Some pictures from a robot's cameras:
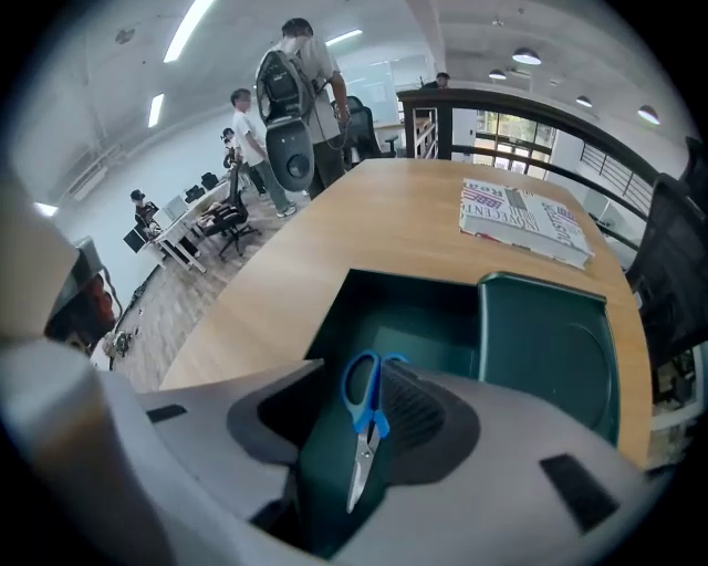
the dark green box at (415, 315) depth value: 17.4 cm
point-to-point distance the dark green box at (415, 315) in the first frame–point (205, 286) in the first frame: 238.3 cm
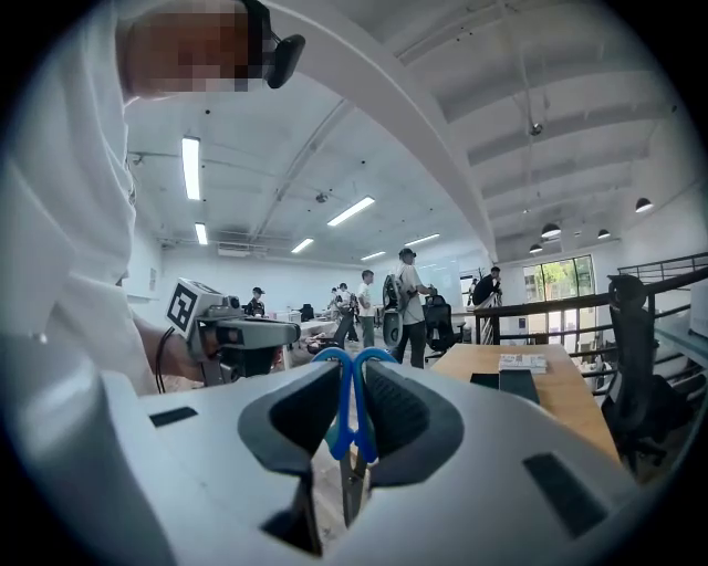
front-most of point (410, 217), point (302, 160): point (302, 160)
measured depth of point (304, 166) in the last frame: 235.1 cm
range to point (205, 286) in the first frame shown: 164.8 cm
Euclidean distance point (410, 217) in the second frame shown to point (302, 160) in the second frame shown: 381.2 cm
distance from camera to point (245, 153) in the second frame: 188.3 cm
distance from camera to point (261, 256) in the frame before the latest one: 32.4 cm
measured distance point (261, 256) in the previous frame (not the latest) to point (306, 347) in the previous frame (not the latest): 23.4 cm
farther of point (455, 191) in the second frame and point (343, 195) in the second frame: point (343, 195) in the second frame
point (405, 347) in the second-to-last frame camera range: 15.7 cm
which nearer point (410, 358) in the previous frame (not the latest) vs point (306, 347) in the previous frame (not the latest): point (410, 358) in the previous frame (not the latest)
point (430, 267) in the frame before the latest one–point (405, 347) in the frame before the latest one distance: 11.6 cm
